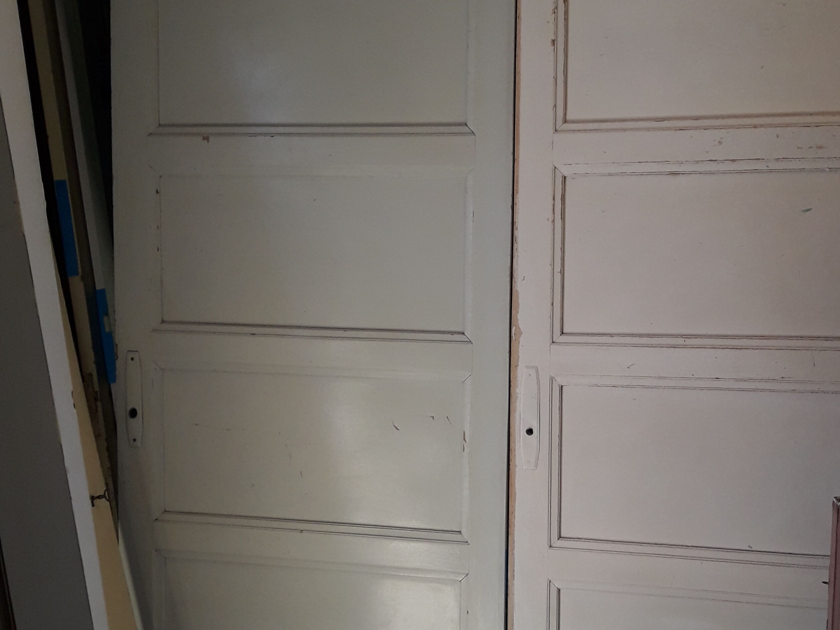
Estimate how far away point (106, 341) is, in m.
2.394
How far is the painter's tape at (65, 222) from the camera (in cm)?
230.0
